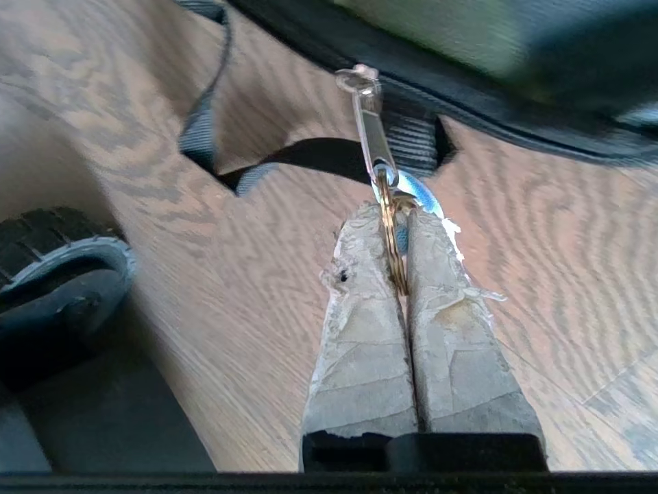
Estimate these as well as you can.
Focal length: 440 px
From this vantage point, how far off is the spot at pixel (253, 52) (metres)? Roughly 0.319m from the viewpoint.
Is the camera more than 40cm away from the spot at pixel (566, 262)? No.
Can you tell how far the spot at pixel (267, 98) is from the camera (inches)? That's 12.8in.
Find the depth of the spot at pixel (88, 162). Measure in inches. Estimated at 17.8in.
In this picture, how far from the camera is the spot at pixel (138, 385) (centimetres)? That's 40.6cm.
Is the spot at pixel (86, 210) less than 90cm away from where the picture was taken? Yes.
